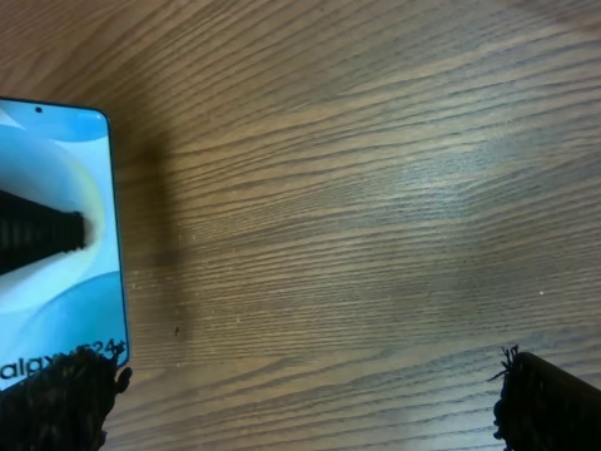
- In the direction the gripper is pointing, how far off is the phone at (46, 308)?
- Around 4.1 inches
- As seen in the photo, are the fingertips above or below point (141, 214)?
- Below
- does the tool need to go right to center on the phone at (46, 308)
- No
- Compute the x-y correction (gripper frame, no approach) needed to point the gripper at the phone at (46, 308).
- 5.6 inches left, then 2.3 inches down
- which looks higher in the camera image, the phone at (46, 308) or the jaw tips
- The phone at (46, 308)
